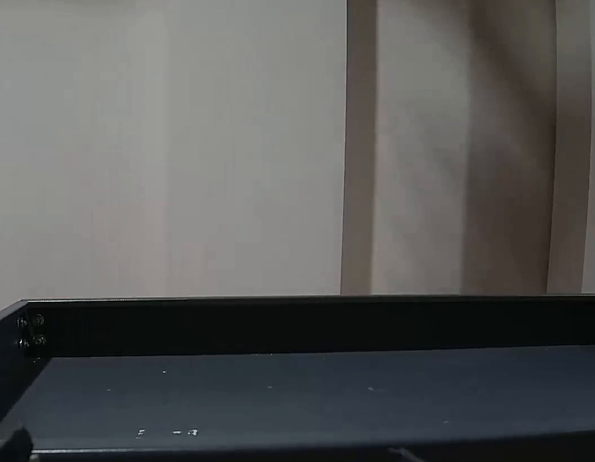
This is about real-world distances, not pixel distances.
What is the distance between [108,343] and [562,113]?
182.9 centimetres

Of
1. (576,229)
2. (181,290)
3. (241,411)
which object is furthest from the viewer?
(576,229)

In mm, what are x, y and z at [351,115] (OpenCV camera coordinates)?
(175, -366, 1800)

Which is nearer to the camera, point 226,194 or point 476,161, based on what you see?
point 226,194

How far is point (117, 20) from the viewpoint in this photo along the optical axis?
1643mm

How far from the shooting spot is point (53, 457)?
16.0cm

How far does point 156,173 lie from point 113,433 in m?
1.418

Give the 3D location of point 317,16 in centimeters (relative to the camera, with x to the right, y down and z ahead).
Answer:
(6.2, -59.5, 157.5)

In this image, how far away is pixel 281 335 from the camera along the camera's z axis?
0.530 meters

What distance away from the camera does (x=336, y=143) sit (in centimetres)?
158.9

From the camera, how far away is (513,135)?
75.21 inches

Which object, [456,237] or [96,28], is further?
[456,237]

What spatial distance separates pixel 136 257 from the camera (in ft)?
5.453

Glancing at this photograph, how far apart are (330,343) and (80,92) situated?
1.391 m

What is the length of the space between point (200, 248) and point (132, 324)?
40.13 inches

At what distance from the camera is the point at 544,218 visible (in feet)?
6.353

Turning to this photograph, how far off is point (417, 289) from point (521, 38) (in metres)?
0.911

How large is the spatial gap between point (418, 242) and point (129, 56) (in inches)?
42.64

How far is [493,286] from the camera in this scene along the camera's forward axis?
1.903m

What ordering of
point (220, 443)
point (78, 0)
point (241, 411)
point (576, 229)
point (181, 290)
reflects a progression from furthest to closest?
point (576, 229)
point (78, 0)
point (181, 290)
point (241, 411)
point (220, 443)

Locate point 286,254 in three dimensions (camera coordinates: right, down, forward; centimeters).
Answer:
(-2.5, 6.3, 156.4)

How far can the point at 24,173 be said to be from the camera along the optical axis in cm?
159.6

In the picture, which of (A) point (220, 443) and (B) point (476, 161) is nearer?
(A) point (220, 443)
